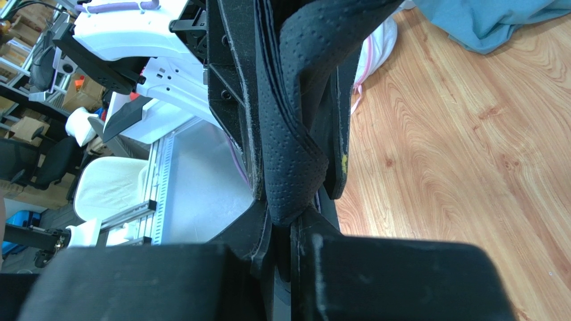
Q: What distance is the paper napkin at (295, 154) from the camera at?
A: 8.7 cm
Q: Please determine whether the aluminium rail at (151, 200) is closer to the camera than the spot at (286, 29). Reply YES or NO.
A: NO
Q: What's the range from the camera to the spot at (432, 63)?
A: 54.5 cm
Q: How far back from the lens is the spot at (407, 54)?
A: 58.3 cm
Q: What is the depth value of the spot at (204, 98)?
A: 47.8 cm
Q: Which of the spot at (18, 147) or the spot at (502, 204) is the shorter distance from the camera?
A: the spot at (502, 204)
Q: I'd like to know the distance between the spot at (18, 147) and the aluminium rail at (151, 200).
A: 328.3 cm
